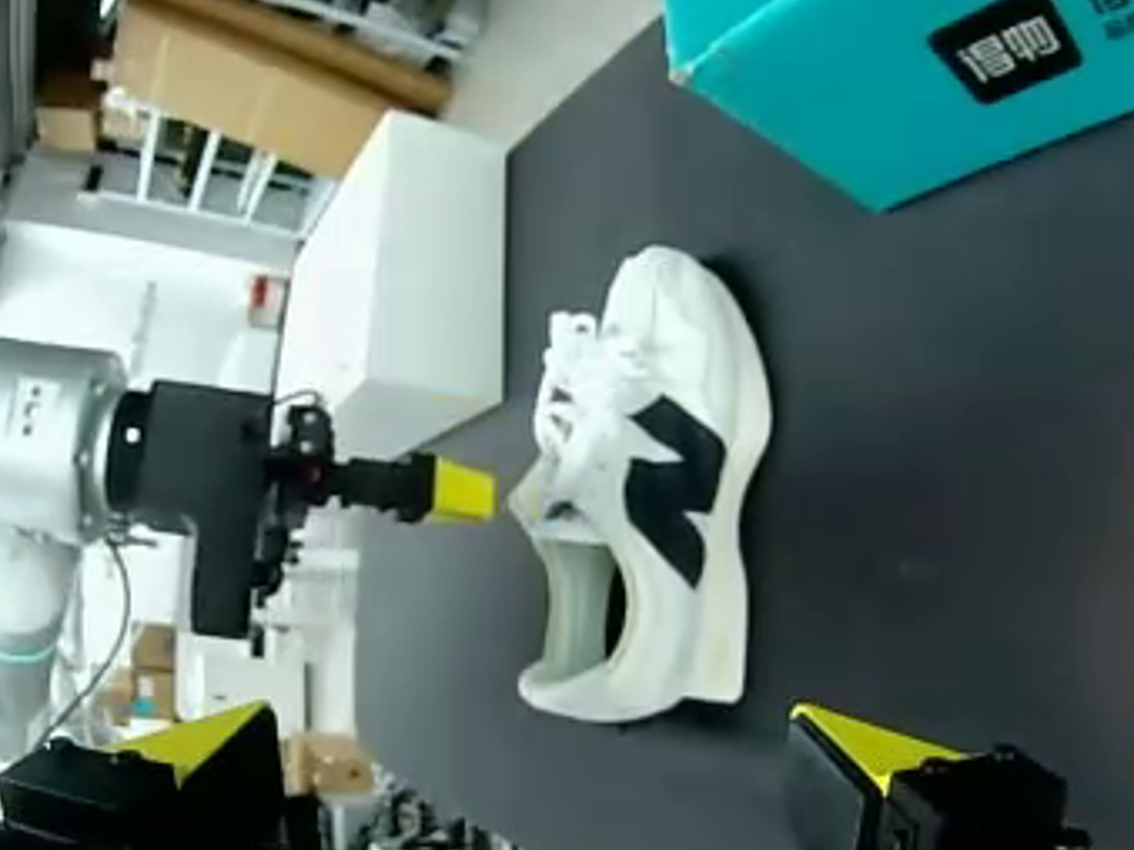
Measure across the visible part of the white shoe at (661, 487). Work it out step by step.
Physical span ≈ 12.1 cm
Endpoints: (529, 474), (742, 496)
Span in pixels = √((742 − 529)² + (496 − 474)²) = 214 px
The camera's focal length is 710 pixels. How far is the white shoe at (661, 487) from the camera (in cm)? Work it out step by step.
Depth = focal length × physical span / span in pixels = 710 × 12.1 / 214 = 40.1 cm
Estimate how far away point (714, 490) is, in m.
0.383
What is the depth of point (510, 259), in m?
0.698
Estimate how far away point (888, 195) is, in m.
0.321
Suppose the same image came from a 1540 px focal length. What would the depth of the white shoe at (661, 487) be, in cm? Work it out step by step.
Depth = focal length × physical span / span in pixels = 1540 × 12.1 / 214 = 87.1 cm
